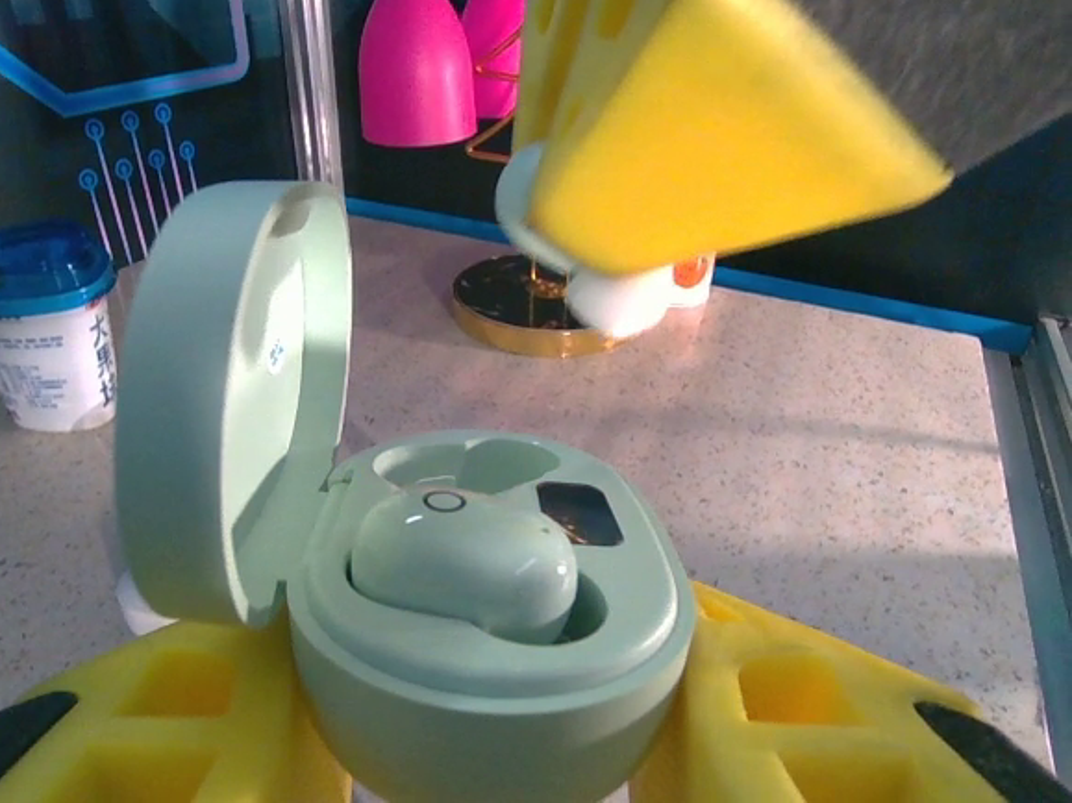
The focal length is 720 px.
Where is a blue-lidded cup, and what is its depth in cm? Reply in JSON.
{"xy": [24, 289], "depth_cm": 39.0}
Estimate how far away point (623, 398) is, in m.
0.481
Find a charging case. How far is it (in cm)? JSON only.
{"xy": [543, 715], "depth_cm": 5.4}
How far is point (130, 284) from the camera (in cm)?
63.8
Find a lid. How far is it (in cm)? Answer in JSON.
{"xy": [234, 348], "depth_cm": 4.9}
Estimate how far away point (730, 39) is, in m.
0.060
